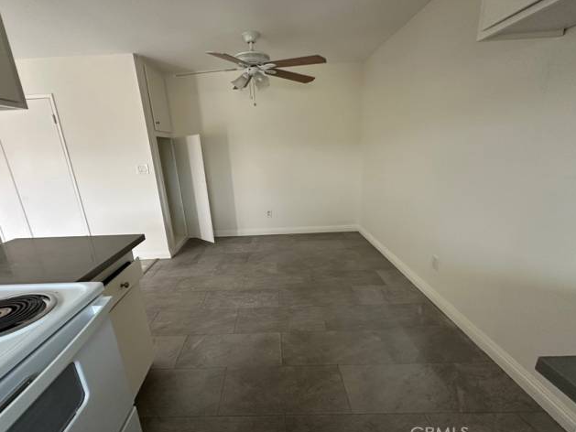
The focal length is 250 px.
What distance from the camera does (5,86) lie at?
1.14 meters

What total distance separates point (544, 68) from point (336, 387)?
2137 mm

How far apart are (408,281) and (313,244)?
141 cm

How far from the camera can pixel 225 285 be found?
2780 mm

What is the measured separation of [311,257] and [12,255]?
9.51 feet

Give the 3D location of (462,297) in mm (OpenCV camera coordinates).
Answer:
(1359, 639, 2141)

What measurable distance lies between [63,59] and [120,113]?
2.74ft

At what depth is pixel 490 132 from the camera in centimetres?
179

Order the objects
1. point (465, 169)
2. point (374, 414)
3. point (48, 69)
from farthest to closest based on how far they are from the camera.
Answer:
point (48, 69), point (465, 169), point (374, 414)

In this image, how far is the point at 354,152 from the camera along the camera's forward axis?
413 centimetres

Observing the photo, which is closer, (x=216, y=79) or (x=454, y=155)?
(x=454, y=155)

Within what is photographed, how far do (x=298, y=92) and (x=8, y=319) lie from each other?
3957 millimetres

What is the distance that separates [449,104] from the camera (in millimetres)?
2141

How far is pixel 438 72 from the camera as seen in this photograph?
2.23m

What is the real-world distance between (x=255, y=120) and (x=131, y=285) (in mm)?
3151

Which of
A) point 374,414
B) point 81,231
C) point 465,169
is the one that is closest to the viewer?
point 374,414

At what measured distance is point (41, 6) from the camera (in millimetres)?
1723

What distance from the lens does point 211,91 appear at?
3658mm

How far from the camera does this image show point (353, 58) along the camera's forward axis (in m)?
3.59

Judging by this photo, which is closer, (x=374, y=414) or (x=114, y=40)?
(x=374, y=414)

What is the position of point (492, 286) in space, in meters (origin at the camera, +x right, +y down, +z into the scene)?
(1.38, 0.48, 1.87)

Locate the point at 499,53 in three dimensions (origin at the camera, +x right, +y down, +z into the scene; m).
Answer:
(1.29, -1.01, 1.67)
